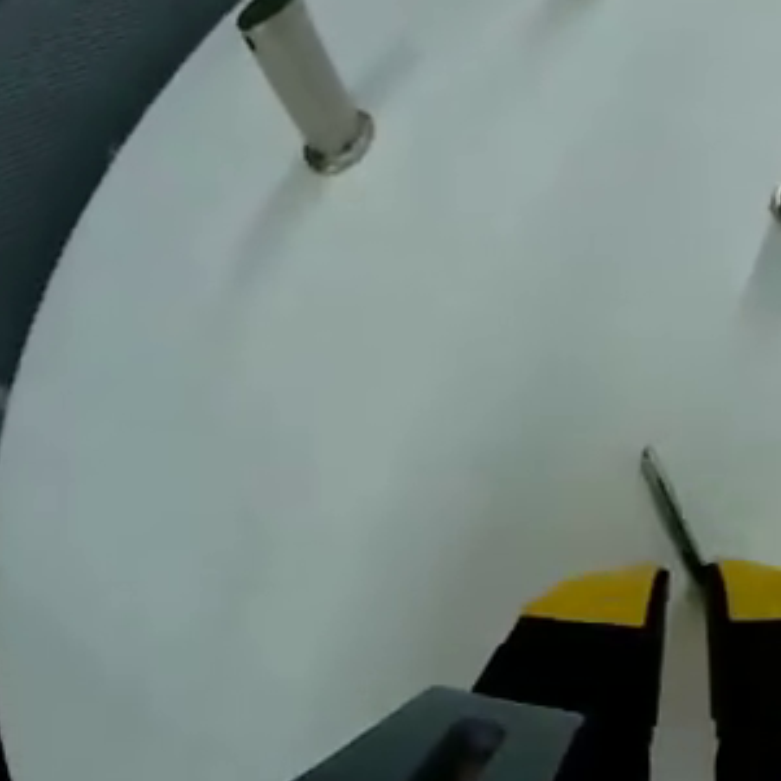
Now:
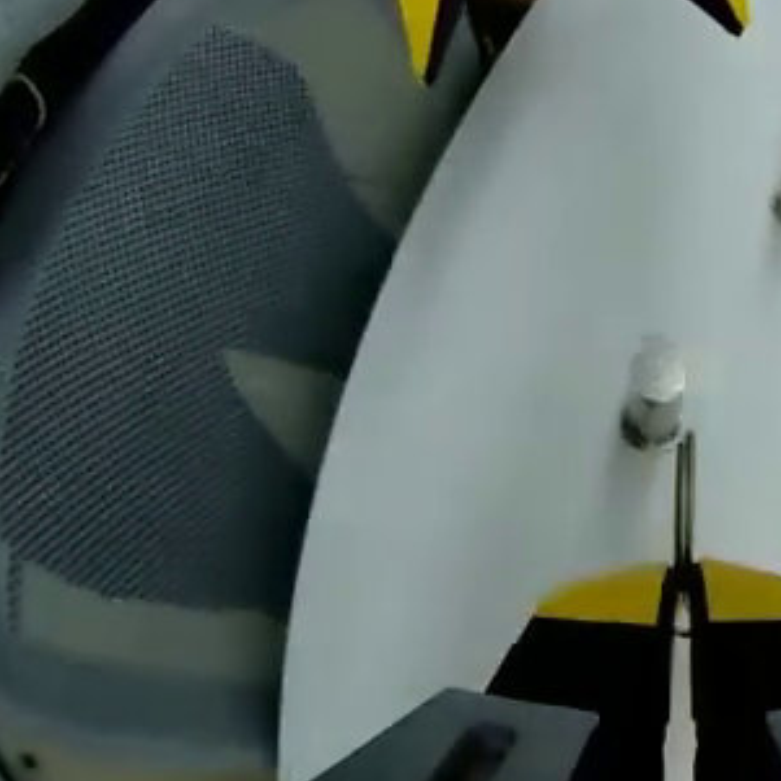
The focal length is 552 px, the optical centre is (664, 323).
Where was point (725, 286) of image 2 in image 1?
[484, 30]
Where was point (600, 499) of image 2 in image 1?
[261, 223]
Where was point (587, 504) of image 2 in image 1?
[249, 228]
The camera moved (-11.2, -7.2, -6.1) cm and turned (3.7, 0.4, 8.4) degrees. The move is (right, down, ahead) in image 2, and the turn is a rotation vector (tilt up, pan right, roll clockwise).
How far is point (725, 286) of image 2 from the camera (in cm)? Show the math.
Match in image 1: (484, 30)
Lens distortion: too large to triangulate
Depth ≈ 24.8 cm
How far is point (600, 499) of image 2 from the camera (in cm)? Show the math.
Match in image 1: (261, 223)
Lens distortion: too large to triangulate
Depth ≈ 20.6 cm
